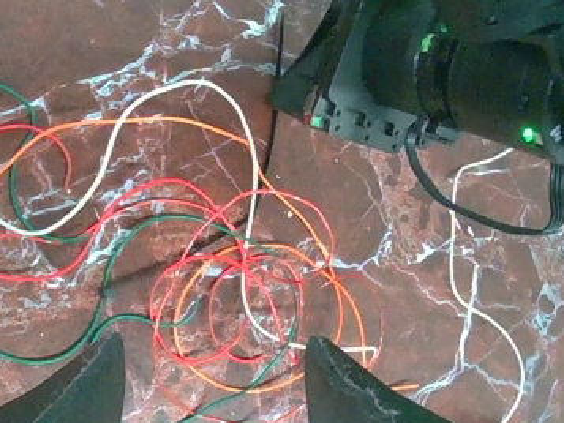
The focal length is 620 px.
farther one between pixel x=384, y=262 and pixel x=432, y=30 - Pixel x=384, y=262
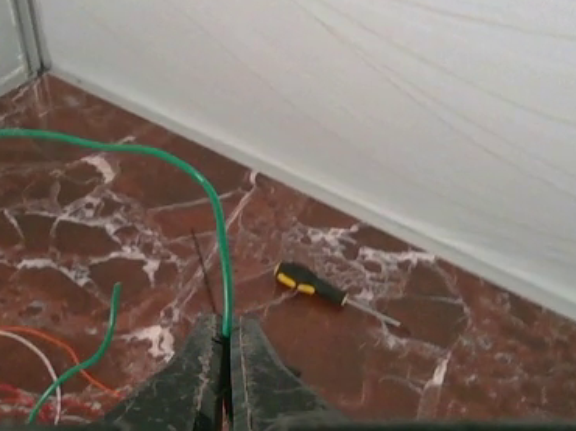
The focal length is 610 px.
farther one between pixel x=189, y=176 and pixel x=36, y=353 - Pixel x=189, y=176
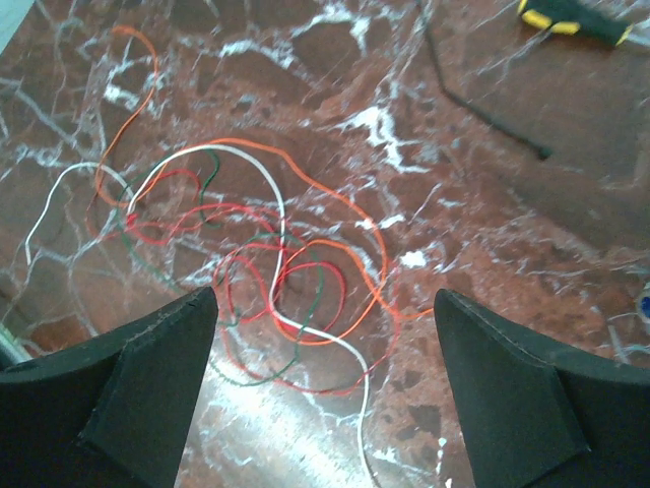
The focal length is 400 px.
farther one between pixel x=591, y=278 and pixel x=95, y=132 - Pixel x=95, y=132
